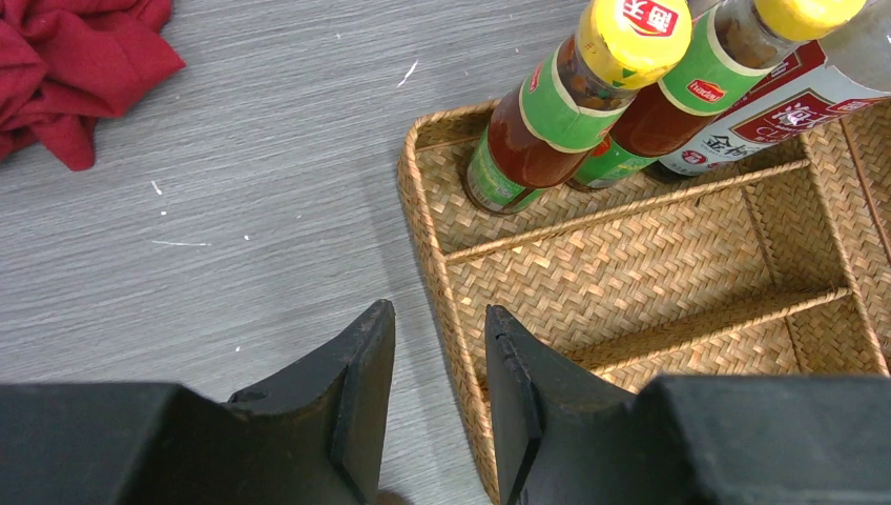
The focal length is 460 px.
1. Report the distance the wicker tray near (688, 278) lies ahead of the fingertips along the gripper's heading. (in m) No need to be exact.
About 0.12 metres
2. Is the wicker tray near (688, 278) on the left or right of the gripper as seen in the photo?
Right
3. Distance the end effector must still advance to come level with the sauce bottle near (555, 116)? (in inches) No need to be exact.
About 3 inches
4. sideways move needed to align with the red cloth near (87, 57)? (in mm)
Left by 203 millimetres
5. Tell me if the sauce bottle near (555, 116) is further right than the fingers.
Yep
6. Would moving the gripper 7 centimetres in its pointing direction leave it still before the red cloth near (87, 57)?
Yep
